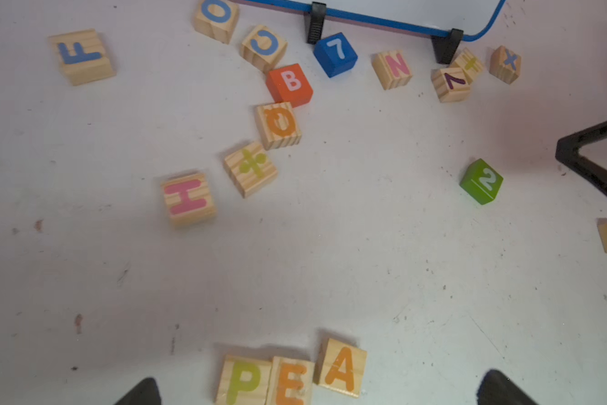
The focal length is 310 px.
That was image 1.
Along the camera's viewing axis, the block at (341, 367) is 20.7cm out.
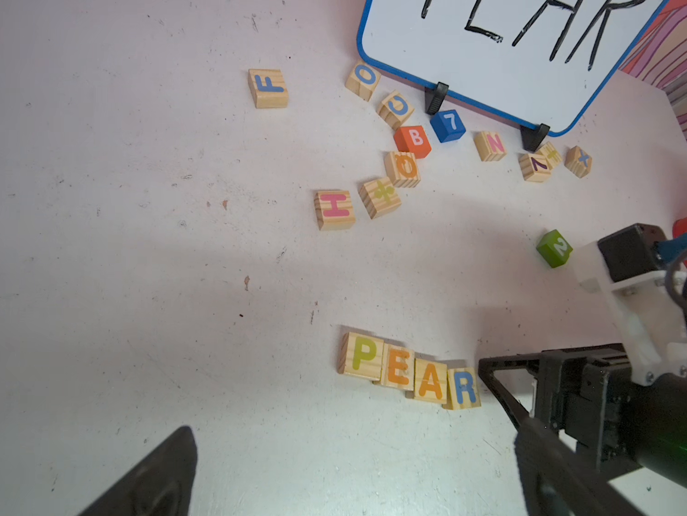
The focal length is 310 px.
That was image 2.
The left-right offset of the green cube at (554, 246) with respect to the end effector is 23.8cm right.
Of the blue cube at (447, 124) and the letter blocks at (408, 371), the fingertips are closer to the letter blocks.
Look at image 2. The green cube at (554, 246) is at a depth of 34.4cm.
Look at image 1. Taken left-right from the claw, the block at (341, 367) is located 2.3cm right.
